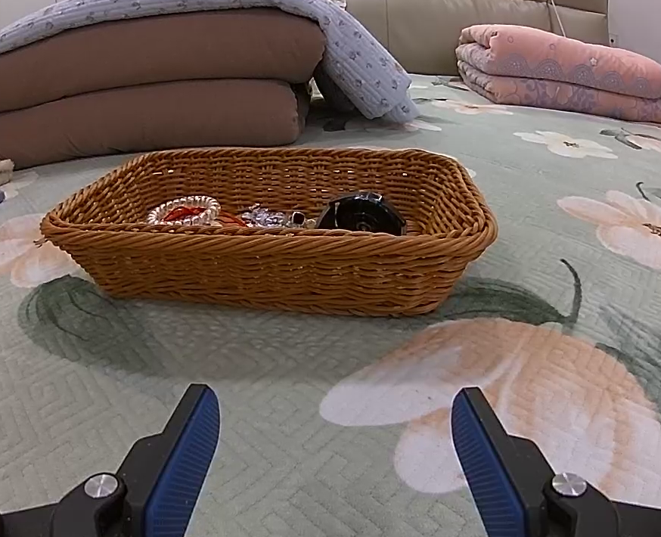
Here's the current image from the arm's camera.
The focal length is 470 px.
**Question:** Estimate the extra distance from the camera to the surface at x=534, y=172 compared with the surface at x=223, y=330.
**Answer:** Approx. 29.1 cm.

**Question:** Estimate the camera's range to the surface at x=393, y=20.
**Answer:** Approx. 153.8 cm.

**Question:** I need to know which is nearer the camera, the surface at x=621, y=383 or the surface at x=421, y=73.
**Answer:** The surface at x=621, y=383.

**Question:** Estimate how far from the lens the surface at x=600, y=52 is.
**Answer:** Approx. 105.3 cm.

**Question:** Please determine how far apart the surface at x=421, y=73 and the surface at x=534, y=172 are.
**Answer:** Approx. 122.9 cm.

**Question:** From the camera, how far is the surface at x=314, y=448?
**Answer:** Approx. 19.5 cm.

